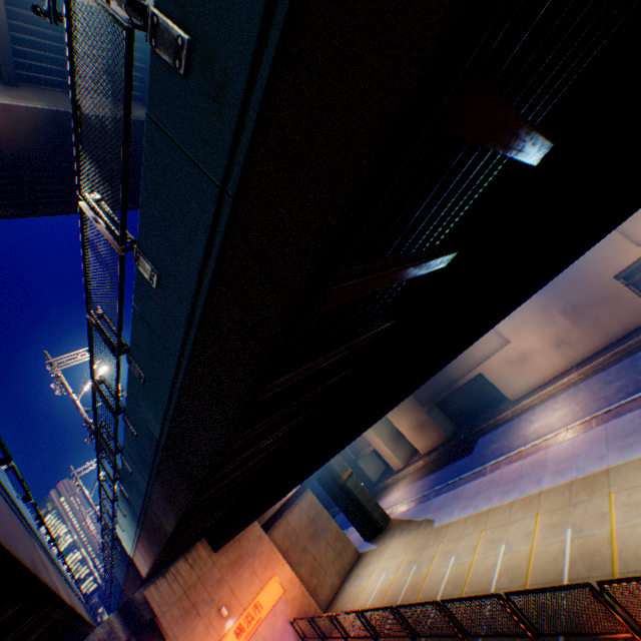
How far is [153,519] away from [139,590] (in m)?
11.6

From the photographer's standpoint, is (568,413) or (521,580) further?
(568,413)

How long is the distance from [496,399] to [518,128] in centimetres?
3148

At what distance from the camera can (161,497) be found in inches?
316

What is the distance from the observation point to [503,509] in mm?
15398

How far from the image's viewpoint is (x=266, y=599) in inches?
717

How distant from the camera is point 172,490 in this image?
720 cm

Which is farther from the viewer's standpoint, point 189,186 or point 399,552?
point 399,552

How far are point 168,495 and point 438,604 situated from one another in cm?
911

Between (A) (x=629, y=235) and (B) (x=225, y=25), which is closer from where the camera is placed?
(B) (x=225, y=25)

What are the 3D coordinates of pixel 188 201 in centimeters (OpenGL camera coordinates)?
(-133, 119, -323)

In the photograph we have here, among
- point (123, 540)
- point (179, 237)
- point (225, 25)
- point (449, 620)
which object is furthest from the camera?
point (123, 540)

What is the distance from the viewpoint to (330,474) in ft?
86.9

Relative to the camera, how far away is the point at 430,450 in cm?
3312

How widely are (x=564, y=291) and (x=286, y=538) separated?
26.2 meters

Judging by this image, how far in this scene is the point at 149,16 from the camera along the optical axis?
2.67m

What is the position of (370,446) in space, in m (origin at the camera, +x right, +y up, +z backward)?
(6.00, -15.21, -38.78)

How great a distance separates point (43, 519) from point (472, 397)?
103 ft

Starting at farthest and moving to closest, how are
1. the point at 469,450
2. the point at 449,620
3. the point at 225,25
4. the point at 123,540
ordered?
the point at 469,450, the point at 123,540, the point at 449,620, the point at 225,25

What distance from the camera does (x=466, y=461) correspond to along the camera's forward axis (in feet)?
80.0

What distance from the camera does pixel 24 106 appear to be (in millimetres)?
10906

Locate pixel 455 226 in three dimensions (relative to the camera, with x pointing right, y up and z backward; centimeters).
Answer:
(210, 146, -499)

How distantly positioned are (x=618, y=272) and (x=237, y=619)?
98.7ft
